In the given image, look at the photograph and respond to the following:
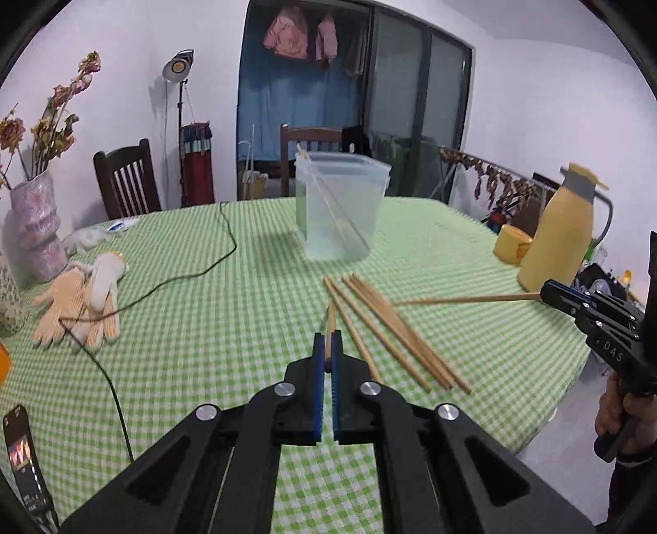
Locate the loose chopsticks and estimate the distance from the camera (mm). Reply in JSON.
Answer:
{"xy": [393, 325], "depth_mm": 327}

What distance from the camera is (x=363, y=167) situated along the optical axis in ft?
1.216

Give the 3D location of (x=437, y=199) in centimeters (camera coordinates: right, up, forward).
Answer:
(131.2, 90.5, 264.0)

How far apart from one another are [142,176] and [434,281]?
1.097 metres

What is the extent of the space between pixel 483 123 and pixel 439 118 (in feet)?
1.892

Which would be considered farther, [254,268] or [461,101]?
[461,101]

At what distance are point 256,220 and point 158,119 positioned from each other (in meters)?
1.455

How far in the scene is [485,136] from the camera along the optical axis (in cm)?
206.9

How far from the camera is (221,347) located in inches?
10.82

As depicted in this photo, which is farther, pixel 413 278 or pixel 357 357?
pixel 413 278

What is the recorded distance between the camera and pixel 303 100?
8.547 ft

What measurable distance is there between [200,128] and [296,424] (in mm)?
1784

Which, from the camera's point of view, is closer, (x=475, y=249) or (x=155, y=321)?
(x=155, y=321)

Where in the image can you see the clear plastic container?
[341, 206]

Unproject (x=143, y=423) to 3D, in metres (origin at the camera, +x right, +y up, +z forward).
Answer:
(-0.184, -0.148, 0.173)

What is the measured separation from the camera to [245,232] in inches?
20.89

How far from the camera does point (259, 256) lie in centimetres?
45.1

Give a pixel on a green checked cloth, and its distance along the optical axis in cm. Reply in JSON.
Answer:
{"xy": [230, 288], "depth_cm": 36.8}

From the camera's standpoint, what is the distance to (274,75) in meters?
2.289

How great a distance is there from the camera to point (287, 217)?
2.015 feet

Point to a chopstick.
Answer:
[329, 325]
